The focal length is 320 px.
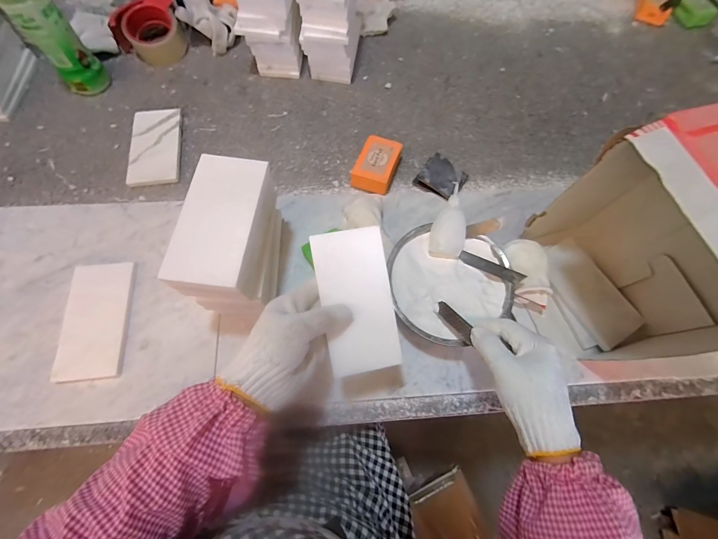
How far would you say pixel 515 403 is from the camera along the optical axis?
294 millimetres

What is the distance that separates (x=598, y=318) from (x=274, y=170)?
0.539 meters

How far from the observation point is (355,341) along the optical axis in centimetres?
33.7

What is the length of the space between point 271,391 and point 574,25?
985 millimetres

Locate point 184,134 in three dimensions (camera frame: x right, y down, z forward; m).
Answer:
(-0.300, -0.233, 0.554)

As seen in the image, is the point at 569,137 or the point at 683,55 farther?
the point at 683,55

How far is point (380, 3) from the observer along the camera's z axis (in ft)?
2.328

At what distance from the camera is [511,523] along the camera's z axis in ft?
0.950

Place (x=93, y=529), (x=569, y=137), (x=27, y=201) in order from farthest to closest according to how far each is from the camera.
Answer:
(x=569, y=137) → (x=27, y=201) → (x=93, y=529)

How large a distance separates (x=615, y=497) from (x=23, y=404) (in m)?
0.622

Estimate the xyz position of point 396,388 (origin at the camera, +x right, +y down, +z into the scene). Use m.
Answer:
(0.049, 0.152, 0.411)

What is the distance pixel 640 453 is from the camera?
1157 millimetres

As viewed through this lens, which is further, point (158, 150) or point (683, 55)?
point (683, 55)

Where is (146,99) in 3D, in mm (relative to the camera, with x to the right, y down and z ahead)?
(-388, -311, 587)

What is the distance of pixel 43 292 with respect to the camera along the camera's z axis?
0.434m

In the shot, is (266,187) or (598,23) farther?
(598,23)

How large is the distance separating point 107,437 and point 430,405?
0.398 metres

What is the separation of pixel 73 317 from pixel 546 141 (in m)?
0.793

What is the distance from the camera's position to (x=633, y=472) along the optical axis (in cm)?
114.2

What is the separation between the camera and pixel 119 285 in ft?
1.425

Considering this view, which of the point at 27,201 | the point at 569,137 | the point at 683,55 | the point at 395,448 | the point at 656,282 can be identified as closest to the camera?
the point at 656,282

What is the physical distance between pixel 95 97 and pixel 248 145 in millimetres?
302

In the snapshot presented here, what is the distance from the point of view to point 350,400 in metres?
0.403
